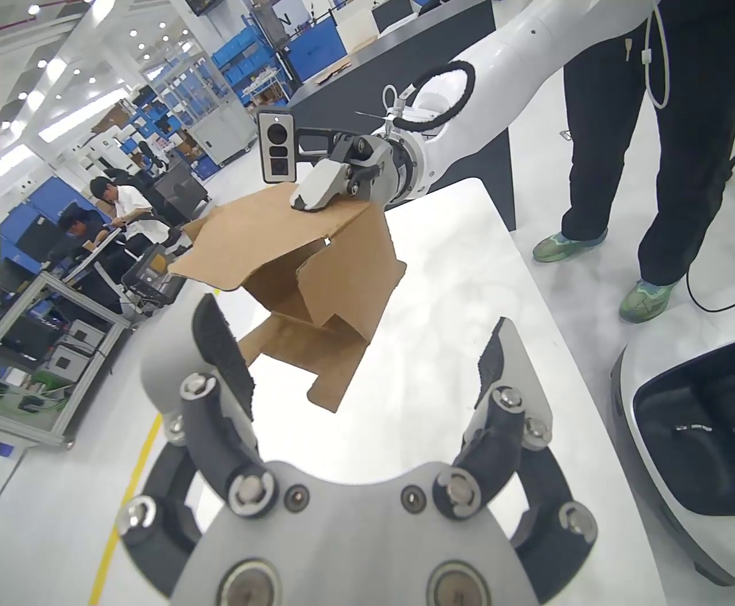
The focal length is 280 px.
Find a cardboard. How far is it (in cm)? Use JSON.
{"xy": [325, 272], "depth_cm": 15.2}
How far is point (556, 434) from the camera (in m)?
0.291
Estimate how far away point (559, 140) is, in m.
1.564
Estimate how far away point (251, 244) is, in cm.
14.3
